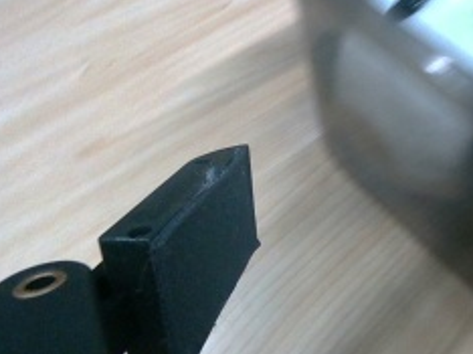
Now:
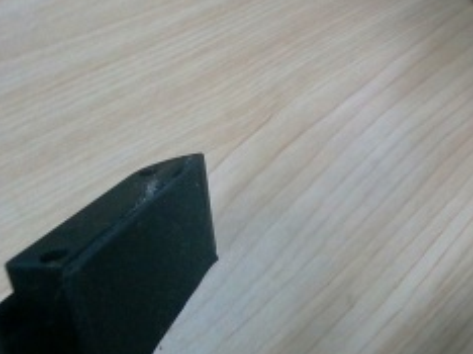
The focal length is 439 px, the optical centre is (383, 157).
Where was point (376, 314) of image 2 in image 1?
out of view
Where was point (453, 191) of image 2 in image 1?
[297, 340]
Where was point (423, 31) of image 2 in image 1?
[286, 189]
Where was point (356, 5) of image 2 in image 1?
hidden
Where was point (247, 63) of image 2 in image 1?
hidden
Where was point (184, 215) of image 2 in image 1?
on the gripper
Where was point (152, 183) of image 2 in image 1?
on the gripper
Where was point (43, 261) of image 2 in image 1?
on the gripper
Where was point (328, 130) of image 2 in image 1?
hidden
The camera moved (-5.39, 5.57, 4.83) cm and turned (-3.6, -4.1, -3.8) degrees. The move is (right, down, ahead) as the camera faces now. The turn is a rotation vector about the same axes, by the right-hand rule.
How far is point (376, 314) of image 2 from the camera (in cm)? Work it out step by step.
In image 1: out of view, so can't triangulate
Estimated depth ~ 13.2 cm
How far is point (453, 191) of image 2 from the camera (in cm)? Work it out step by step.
In image 1: (297, 340)
Lens distortion: small
Without the rotation = (297, 340) rotated by (3.6, 4.1, 3.8) degrees = (320, 302)
Disparity in x = 320 - 453 = -133 px
Pixels from centre = 320 - 383 = -63 px
Depth = (focal length * move right - pixels from centre * move ahead) / disparity = (439 * (-5.39) - (-63) * 4.83) / (-133) = (-2366.21 - (-304.29)) / (-133) = -2061.92 / (-133) = 15.5 cm
